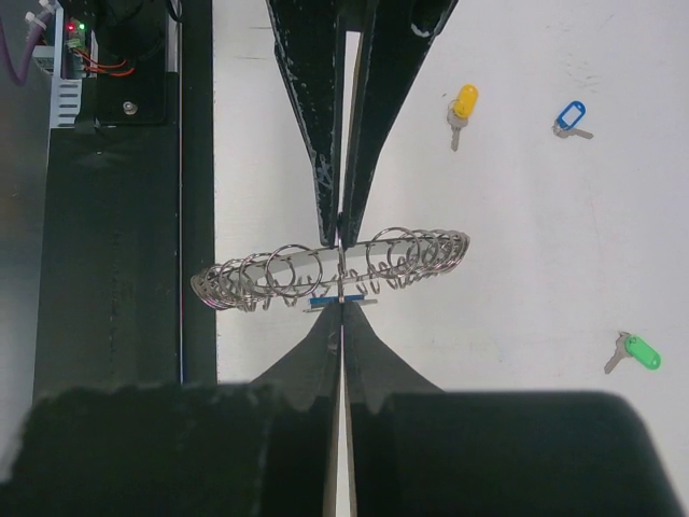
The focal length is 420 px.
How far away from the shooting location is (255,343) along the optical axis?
0.42 m

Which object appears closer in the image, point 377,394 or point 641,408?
point 377,394

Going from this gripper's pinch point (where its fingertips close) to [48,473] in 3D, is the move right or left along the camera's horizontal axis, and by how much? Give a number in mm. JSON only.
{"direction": "left", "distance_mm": 20}

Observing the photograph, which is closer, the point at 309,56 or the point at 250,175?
the point at 309,56

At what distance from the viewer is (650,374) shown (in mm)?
477

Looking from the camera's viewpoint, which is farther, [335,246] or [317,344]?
[335,246]

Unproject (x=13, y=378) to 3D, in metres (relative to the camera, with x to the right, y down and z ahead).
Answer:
(-0.310, 0.107, 0.388)

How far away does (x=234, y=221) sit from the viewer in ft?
1.46

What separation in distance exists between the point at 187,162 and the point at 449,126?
0.30 m

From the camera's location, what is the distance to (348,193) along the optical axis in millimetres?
136

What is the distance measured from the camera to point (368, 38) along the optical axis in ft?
0.34

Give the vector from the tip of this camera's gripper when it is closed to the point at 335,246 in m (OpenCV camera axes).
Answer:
(-0.002, -0.024, 0.001)

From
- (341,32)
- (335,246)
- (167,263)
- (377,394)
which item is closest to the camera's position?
(377,394)

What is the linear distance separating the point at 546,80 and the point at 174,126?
1.493ft

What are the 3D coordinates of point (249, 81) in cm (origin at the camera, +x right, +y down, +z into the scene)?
(-11.0, -20.8, 47.5)

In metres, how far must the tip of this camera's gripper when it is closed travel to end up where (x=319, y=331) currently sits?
0.04

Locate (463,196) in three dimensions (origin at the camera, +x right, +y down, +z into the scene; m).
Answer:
(0.136, -0.078, 0.485)

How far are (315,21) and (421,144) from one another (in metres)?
0.41

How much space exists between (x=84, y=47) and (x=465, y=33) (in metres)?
0.45

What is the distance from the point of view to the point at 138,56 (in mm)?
448

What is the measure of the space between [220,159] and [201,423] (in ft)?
1.50

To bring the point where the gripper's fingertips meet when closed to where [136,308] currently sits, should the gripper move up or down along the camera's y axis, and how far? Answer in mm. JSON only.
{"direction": "down", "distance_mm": 26}

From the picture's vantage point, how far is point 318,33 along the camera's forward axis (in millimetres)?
102

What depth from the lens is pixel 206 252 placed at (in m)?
0.44

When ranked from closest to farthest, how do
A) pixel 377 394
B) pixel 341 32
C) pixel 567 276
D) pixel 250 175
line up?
pixel 377 394 < pixel 341 32 < pixel 250 175 < pixel 567 276

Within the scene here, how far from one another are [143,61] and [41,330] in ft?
0.97

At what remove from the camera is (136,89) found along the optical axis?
447 millimetres
